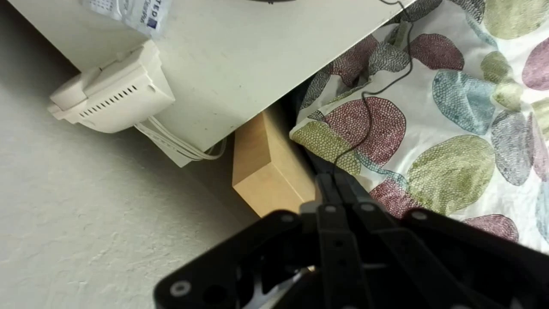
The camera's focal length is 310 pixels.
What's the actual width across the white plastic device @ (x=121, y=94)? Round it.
~3 in
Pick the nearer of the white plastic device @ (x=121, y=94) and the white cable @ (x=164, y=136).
The white plastic device
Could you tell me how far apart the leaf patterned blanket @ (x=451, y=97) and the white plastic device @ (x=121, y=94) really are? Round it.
~17 in
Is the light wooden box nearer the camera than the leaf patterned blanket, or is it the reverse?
The light wooden box
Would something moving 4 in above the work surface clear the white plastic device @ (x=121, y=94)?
Yep
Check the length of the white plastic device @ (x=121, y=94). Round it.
~4 in
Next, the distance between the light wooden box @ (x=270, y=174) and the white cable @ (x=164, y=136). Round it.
~6 in
